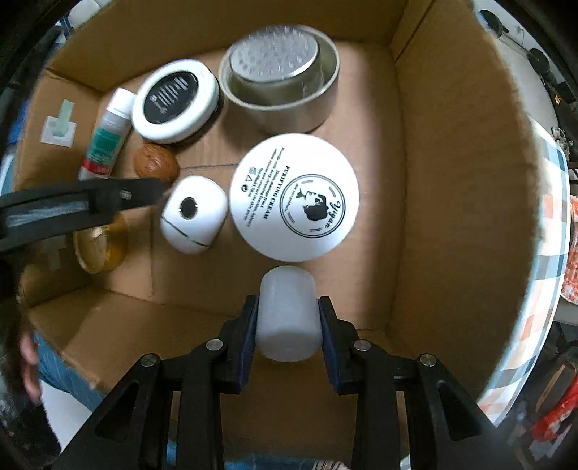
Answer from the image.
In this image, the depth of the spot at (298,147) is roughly 0.103 m.
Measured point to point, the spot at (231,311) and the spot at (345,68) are 0.210 m apart.
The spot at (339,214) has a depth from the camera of 0.106 m.
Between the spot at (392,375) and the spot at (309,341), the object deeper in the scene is the spot at (309,341).
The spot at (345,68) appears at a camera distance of 0.126 m.
